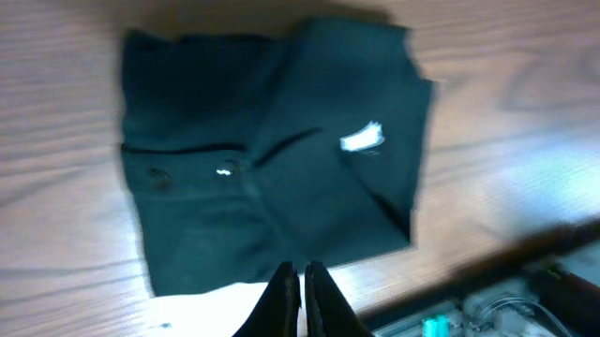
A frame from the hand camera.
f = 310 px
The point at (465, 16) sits 248 mm from the camera.
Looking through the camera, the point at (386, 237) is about 290 mm away.
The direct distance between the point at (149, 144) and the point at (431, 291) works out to 298 mm.
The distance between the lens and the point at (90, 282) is 220 mm.
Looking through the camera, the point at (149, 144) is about 214 mm away.
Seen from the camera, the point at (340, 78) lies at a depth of 239 mm.
